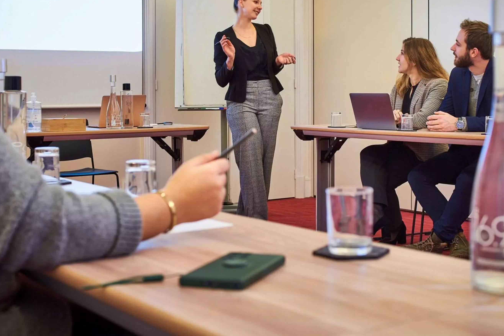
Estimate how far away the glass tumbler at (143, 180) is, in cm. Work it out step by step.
Edges: (136, 159), (136, 196)
Real size ≈ 6.8 cm
Size in pixels = 196 - 159 = 37 px
Focal length ≈ 610 px
Depth = focal length * real size / size in pixels = 610 * 6.8 / 37 = 112.1 cm
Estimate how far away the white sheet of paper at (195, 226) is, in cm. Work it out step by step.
Edges: (166, 234), (232, 225)
Real size ≈ 11.4 cm
Size in pixels = sqrt((232 - 166)^2 + (234 - 225)^2) = 67 px
Depth = focal length * real size / size in pixels = 610 * 11.4 / 67 = 103.8 cm
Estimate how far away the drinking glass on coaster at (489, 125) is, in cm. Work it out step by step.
Edges: (489, 116), (488, 133)
Real size ≈ 8.3 cm
Size in pixels = sqrt((489 - 488)^2 + (133 - 116)^2) = 17 px
Depth = focal length * real size / size in pixels = 610 * 8.3 / 17 = 297.8 cm
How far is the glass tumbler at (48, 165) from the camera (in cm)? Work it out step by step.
Edges: (49, 146), (49, 183)
Real size ≈ 8.4 cm
Size in pixels = 183 - 146 = 37 px
Depth = focal length * real size / size in pixels = 610 * 8.4 / 37 = 138.5 cm
